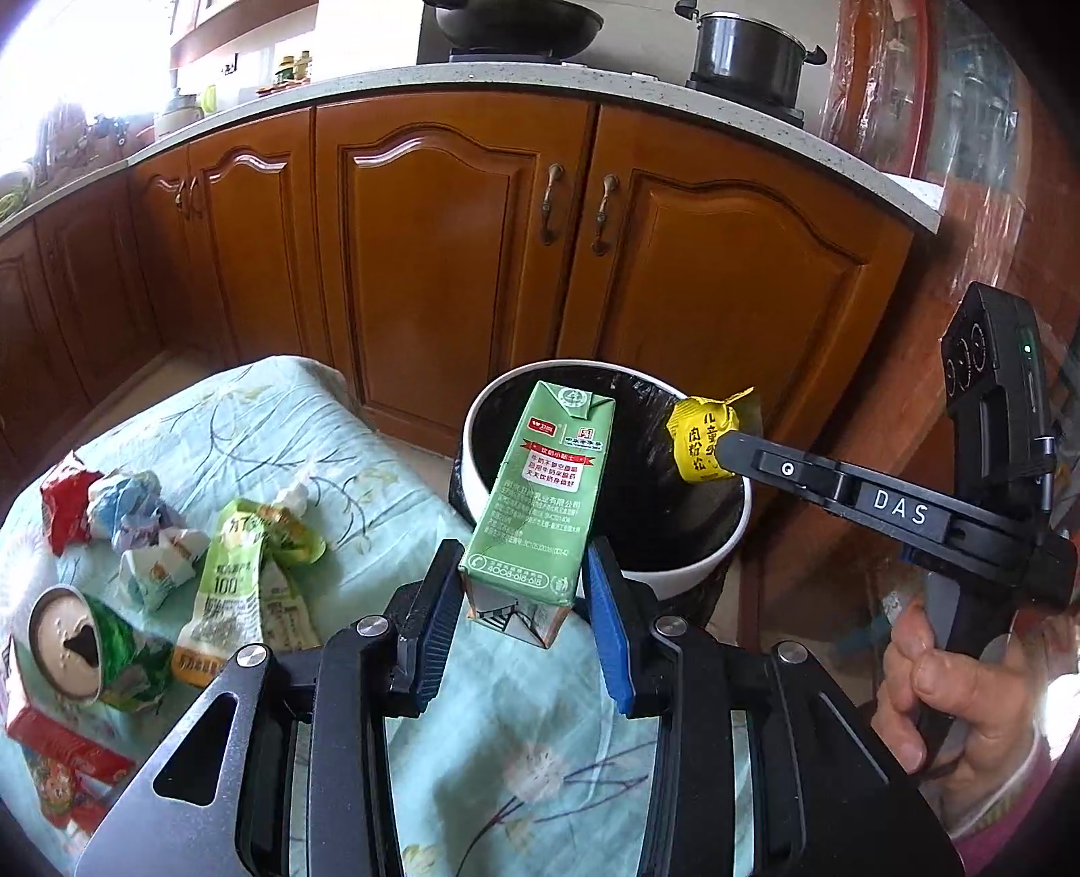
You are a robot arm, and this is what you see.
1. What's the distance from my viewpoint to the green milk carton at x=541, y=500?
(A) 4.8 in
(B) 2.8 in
(A) 4.8 in
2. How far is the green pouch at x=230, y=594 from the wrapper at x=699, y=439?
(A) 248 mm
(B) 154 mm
(A) 248 mm
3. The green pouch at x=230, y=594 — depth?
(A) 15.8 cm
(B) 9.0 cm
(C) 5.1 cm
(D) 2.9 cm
(A) 15.8 cm
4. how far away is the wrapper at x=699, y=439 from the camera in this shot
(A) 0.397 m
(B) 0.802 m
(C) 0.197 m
(C) 0.197 m
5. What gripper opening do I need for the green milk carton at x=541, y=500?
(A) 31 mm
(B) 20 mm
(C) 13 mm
(A) 31 mm
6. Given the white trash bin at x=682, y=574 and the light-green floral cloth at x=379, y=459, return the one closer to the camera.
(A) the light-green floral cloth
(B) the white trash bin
(B) the white trash bin
